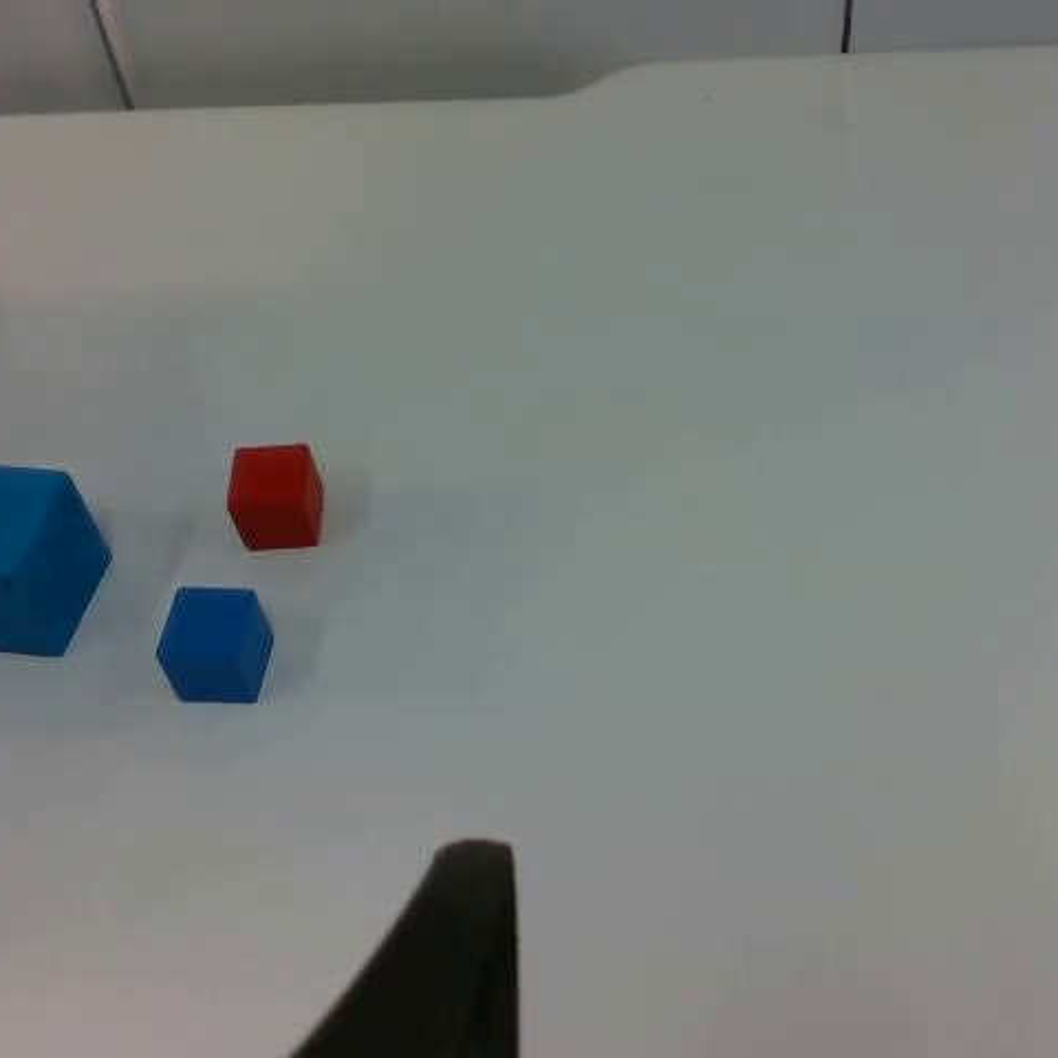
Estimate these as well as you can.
**Question:** Which vertical edge of the frame is not the closest one to the red block at (274,490), left or right?
**Answer:** right

**Question:** Would tapping the small blue block at (214,644) from the right move it closer to the middle of the image?
**Answer:** no

